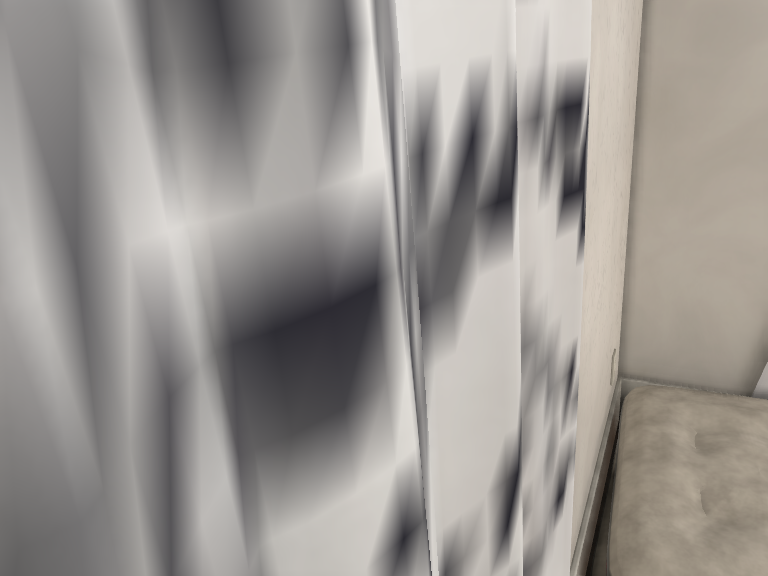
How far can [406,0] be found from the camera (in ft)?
0.584

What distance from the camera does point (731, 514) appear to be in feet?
4.434

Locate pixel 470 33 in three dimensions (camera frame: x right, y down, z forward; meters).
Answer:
(0.033, -0.096, 0.200)

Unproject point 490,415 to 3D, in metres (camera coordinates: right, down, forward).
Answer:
(0.053, 0.063, 0.262)

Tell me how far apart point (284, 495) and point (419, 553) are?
6.6 centimetres

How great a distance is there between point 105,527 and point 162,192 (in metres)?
0.060

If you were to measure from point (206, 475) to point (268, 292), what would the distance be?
1.66 inches

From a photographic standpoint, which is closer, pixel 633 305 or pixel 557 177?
pixel 557 177

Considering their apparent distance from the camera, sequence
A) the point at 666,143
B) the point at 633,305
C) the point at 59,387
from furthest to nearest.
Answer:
the point at 633,305 > the point at 666,143 > the point at 59,387

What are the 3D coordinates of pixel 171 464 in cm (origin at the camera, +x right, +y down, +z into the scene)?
(-3.9, 3.3, 9.8)

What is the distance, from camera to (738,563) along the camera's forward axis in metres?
1.201

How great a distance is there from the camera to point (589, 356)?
130.3 cm

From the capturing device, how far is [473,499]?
270 millimetres

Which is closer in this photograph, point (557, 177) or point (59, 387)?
point (59, 387)

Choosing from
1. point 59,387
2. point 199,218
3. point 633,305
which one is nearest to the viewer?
point 59,387

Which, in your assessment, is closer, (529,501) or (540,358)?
(540,358)

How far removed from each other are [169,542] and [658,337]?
2222 mm

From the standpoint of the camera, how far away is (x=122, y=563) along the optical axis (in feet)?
0.247

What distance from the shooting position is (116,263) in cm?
8.4

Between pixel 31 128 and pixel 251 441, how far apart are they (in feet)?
0.301

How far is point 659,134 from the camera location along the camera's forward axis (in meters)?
1.798

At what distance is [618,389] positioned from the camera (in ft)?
6.772

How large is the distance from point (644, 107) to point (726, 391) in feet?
3.570
